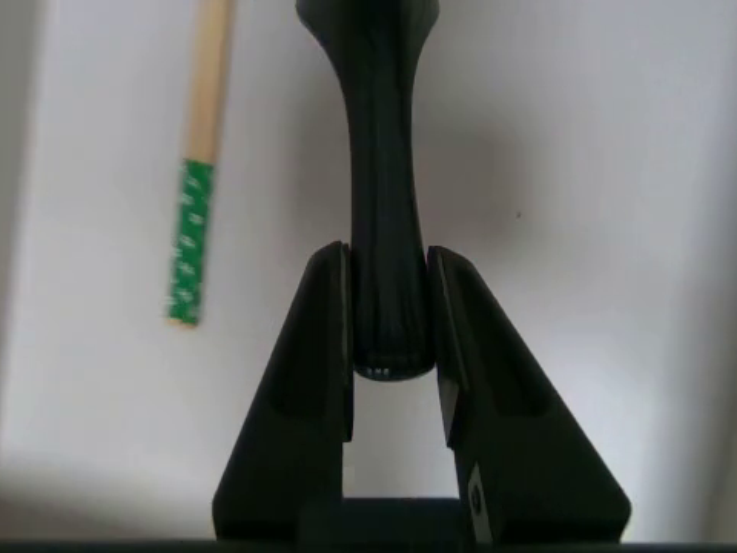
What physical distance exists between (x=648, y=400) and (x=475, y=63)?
16.4 cm

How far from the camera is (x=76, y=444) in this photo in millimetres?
243

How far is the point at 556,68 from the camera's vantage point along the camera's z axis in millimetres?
211

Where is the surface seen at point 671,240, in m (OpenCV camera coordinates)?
(0.129, -0.015, 0.217)

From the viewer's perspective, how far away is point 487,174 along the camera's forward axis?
218 mm

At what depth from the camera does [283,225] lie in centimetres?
22.9

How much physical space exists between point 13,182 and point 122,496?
0.16 metres

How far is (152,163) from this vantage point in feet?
0.75

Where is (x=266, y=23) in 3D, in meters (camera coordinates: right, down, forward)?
(-0.045, -0.111, 0.218)

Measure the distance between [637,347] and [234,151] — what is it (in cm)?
20.0

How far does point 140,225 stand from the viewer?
0.23m

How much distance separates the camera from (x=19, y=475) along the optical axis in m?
0.25

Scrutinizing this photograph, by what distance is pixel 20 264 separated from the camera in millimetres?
237

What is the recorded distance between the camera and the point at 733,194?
0.681 feet

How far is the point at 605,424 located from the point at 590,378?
0.02m

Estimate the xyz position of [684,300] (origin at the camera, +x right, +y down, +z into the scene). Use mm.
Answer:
(136, 10, 220)

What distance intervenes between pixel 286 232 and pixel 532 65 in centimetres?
12.7

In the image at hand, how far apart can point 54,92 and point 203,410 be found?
165 millimetres
